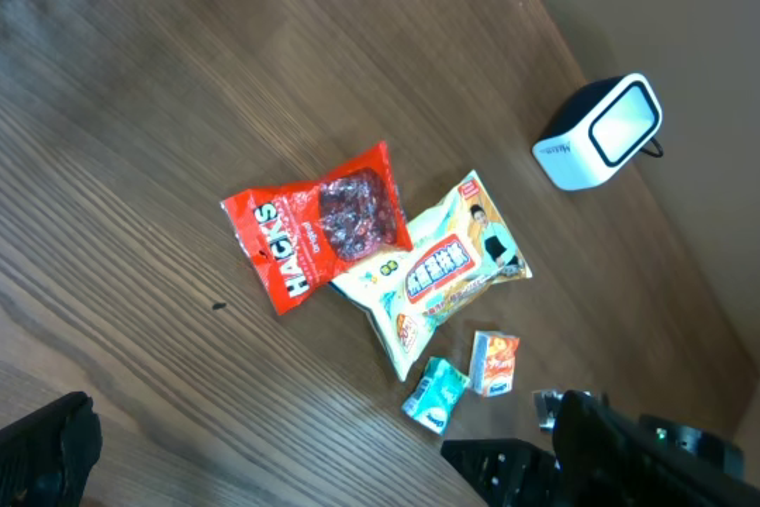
approach-axis distance from fingertips to the red packet at [313, 226]:
309 millimeters
the yellow wipes pack at [413, 286] distance (gripper tips):
386 millimeters
side offset from the gripper to the red packet at [313, 226]:
13 millimeters to the left
